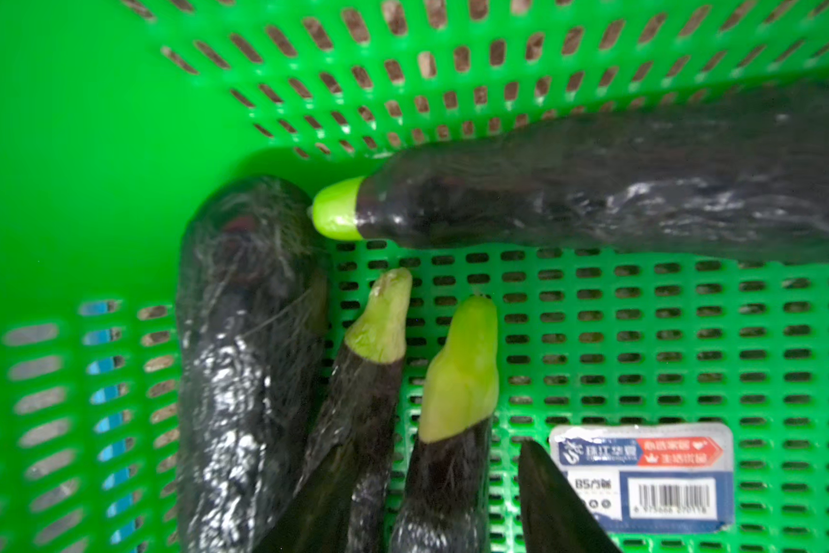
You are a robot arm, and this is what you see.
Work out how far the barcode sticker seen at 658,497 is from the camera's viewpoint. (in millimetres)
Close to 119 mm.

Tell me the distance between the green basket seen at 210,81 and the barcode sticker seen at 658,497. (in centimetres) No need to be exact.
It's about 19 cm.

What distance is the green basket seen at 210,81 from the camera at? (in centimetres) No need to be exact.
Roughly 8 cm.

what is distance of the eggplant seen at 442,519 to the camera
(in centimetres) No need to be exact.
Maybe 7 cm.

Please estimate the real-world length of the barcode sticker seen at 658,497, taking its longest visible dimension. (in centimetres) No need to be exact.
Best guess, 3 cm.

